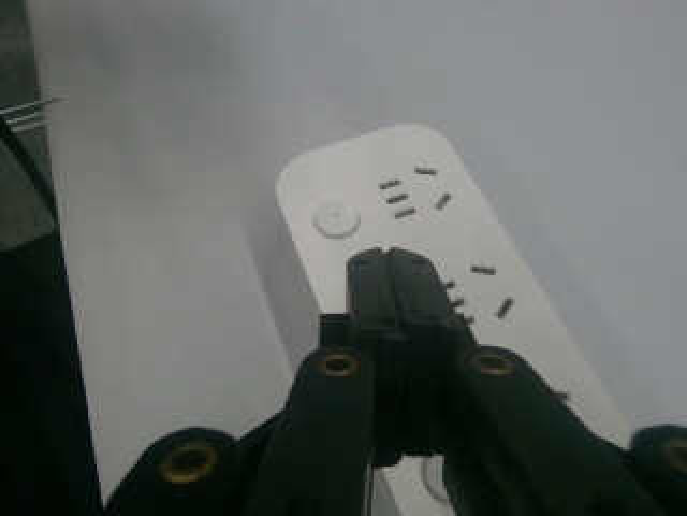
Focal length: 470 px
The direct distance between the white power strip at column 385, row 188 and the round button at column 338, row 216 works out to 2.1 centimetres.
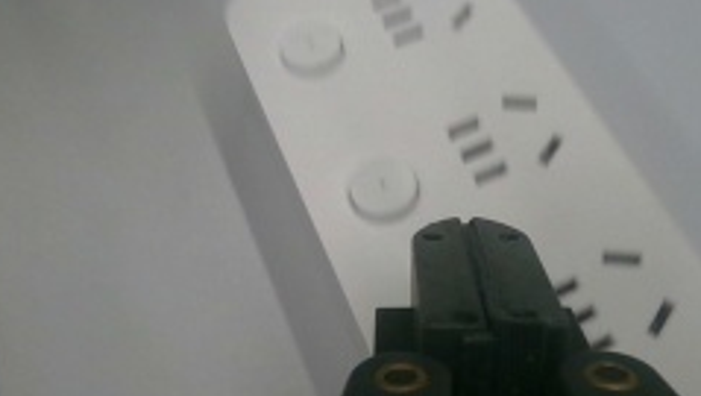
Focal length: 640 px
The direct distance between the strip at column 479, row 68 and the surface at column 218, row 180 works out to 7.7 centimetres.
